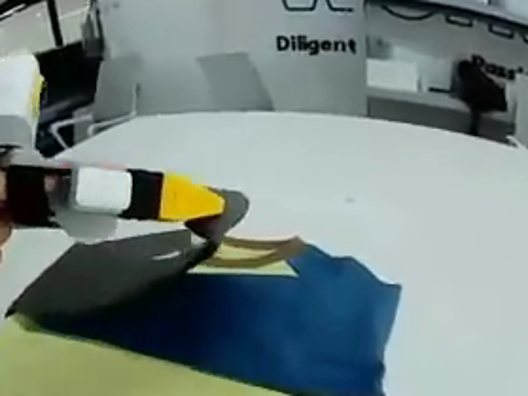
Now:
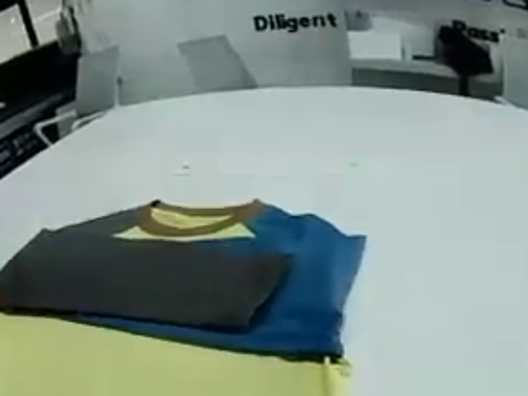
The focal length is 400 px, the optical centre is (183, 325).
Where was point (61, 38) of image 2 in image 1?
[85, 40]
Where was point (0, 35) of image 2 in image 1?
[26, 29]
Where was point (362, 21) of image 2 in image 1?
[382, 50]
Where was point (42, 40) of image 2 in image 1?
[66, 40]
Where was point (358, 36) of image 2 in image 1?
[377, 65]
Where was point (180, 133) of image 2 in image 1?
[190, 152]
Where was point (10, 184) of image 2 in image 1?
hidden
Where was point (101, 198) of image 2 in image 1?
hidden
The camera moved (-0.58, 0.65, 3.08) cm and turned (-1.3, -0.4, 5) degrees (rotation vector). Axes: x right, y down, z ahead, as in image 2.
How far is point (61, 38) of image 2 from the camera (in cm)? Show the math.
Match in image 1: (85, 40)
Lens distortion: too large to triangulate
Estimated depth: about 204.2 cm
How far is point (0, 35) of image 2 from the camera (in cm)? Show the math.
Match in image 1: (26, 29)
Lens distortion: too large to triangulate
Estimated depth: about 284.6 cm
